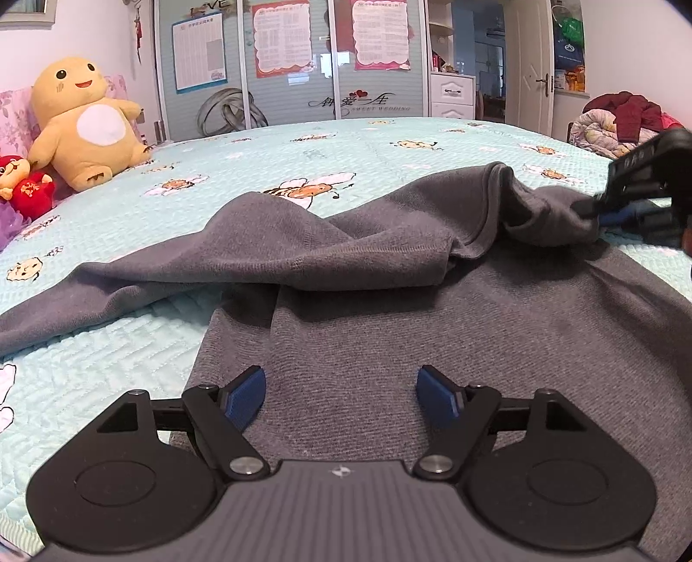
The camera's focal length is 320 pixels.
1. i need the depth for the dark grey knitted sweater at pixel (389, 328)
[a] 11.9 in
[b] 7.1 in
[b] 7.1 in
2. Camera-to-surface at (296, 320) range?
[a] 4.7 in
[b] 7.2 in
[b] 7.2 in
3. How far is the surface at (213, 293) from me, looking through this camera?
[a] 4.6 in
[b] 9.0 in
[b] 9.0 in
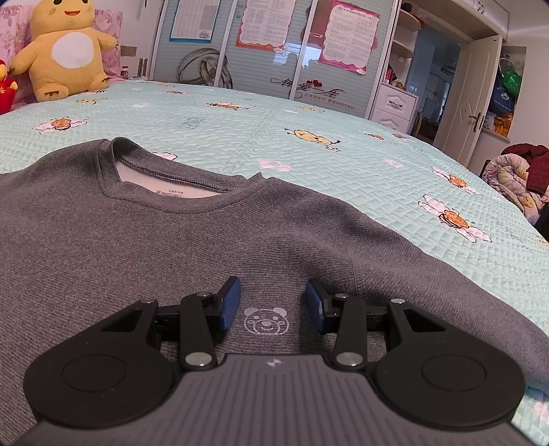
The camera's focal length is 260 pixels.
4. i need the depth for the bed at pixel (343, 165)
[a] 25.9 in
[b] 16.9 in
[b] 16.9 in
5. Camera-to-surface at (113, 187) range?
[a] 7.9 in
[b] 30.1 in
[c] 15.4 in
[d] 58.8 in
[a] 7.9 in
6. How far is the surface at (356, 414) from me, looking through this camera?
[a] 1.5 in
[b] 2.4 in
[a] 1.5 in
